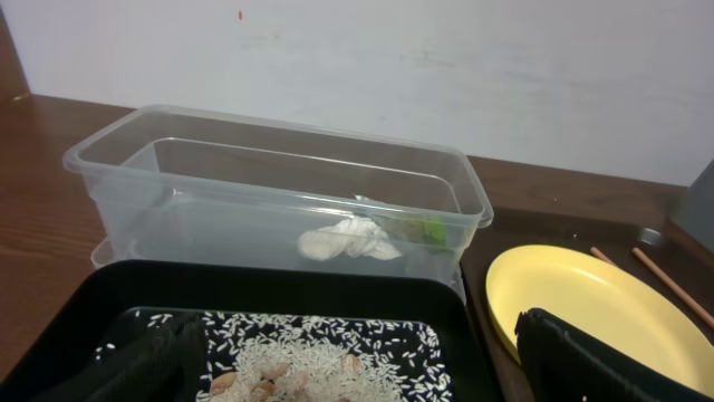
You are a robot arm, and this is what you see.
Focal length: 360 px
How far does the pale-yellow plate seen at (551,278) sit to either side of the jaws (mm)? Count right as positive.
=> 192
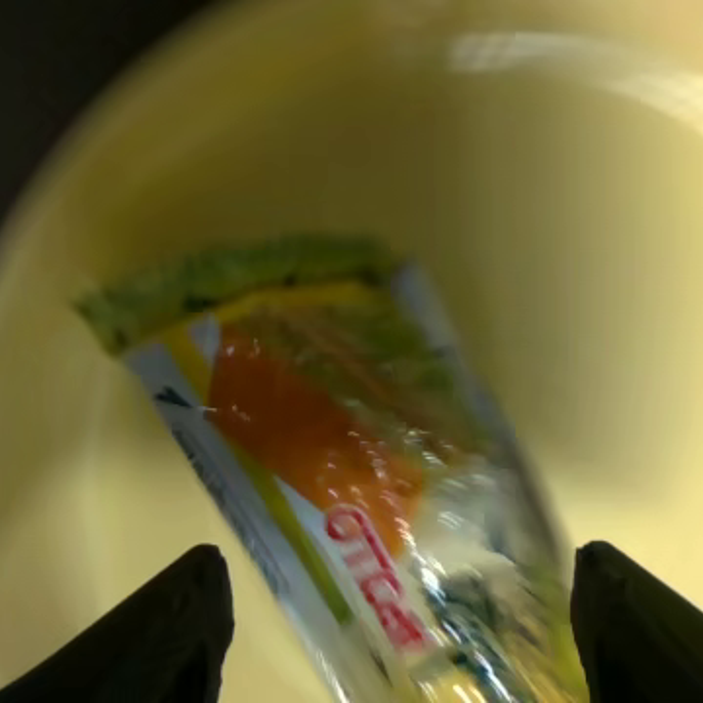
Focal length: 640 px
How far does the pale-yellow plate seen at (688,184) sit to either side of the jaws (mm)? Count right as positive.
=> 50
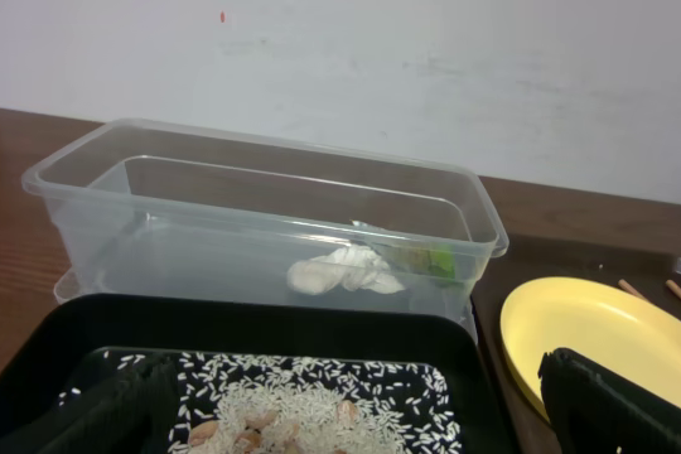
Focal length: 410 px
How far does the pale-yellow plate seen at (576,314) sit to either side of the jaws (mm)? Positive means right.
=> 195
